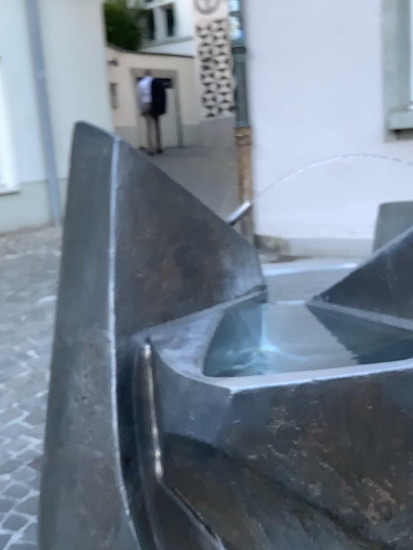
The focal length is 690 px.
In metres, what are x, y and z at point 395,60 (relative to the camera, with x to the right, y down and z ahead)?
(1.17, -1.33, 4.35)

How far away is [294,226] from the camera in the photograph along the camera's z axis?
16.0ft

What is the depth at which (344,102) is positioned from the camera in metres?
4.56

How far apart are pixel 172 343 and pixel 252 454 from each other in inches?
13.1

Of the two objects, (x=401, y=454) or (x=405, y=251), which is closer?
(x=401, y=454)

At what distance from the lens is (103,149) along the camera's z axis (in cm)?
136

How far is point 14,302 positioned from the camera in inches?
165

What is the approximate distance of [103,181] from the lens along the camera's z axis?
4.43ft

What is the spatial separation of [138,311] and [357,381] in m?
0.50

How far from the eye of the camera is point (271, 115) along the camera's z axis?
16.0 ft

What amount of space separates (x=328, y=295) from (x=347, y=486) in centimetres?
45

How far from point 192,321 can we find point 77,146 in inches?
16.5

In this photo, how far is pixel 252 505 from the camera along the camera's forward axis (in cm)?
113

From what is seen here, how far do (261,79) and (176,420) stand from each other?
4.14m

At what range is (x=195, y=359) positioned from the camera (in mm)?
1297

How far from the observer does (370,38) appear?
4.43 metres

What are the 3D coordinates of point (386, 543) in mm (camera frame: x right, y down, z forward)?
(286, 430, 1109)

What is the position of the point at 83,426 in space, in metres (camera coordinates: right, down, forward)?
(-0.23, 0.28, 1.28)

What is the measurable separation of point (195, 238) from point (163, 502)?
1.78ft
